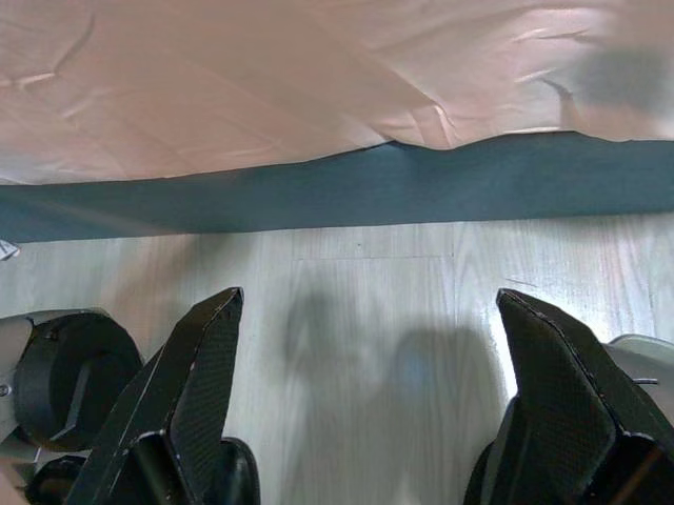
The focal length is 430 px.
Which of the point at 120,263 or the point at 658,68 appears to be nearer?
the point at 658,68

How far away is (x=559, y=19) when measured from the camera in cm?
18.6

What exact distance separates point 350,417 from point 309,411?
5.2 centimetres

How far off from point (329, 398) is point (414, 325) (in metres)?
0.138

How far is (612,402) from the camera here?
0.069 m

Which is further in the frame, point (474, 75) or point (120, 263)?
point (120, 263)

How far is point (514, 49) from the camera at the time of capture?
204 millimetres

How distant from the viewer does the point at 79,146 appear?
300mm

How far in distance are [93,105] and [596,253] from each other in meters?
0.497

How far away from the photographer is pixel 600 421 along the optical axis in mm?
69

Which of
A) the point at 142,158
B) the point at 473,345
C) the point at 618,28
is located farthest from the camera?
the point at 473,345

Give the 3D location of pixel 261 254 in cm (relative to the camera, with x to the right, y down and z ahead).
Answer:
(-10.0, 1.0, 57.0)

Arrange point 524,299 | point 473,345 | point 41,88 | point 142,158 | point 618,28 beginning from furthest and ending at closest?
point 473,345
point 142,158
point 41,88
point 618,28
point 524,299

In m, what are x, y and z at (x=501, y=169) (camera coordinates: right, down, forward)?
(0.143, -0.067, 0.368)

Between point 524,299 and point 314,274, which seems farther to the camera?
point 314,274

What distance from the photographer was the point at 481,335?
49.2cm

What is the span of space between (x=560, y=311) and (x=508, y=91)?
0.591 feet

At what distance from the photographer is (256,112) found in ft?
0.835

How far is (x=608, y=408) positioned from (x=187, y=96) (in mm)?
242

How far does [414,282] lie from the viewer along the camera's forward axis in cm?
52.0

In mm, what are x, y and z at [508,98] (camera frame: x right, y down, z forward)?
(97, -84, 241)

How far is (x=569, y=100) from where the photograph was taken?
24.1cm

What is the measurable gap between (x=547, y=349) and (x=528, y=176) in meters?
0.342
